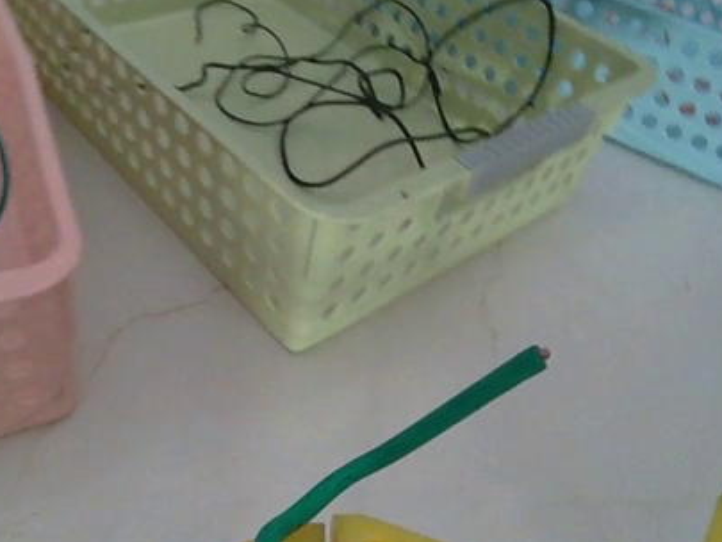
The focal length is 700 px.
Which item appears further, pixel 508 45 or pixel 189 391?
pixel 508 45

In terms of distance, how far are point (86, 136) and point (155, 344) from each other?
0.135 m

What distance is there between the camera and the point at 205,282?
298 mm

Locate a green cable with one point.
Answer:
[425,435]

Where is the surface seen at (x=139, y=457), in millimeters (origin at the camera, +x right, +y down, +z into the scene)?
(-76, 64, 235)

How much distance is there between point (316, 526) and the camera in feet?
0.285

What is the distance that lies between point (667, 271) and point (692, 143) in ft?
0.318

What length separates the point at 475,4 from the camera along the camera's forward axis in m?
0.385

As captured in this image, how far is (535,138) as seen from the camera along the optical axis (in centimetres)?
27.1

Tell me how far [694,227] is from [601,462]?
180 mm

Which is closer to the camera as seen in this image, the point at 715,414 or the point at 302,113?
the point at 715,414

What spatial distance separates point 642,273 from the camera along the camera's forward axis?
0.356 meters

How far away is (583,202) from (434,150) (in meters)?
0.086

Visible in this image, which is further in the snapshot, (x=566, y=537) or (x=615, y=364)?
(x=615, y=364)

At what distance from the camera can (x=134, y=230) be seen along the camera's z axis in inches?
12.27

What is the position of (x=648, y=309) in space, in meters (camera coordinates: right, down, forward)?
(0.135, 0.018, 0.338)

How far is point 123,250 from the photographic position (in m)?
0.302

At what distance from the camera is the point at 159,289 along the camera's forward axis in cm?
29.0
